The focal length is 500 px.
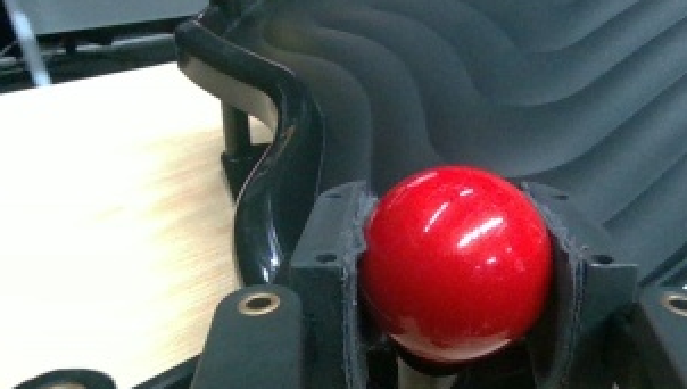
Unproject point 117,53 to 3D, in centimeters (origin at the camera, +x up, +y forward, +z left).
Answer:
(53.5, 199.4, 85.3)

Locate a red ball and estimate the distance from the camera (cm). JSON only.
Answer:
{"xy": [456, 265], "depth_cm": 7.4}

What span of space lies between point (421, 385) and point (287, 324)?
0.039 metres

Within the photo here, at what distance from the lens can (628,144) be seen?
15.1 centimetres

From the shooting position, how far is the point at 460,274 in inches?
2.90

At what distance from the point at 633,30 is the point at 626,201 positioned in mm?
85

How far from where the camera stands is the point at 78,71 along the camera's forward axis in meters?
1.835

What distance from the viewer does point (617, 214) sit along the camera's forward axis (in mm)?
135

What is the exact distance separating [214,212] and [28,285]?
0.324 ft

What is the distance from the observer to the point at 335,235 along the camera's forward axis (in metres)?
0.082

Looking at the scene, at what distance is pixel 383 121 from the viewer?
7.57 inches

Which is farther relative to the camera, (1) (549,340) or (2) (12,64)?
(2) (12,64)

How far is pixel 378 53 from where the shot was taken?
0.725ft

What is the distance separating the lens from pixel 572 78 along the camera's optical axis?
0.176 metres

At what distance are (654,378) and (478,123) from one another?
0.128 metres

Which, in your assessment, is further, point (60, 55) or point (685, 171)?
point (60, 55)

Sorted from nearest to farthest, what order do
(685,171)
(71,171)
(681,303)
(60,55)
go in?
1. (681,303)
2. (685,171)
3. (71,171)
4. (60,55)

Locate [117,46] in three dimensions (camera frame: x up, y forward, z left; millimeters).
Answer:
(576, 2046, 875)
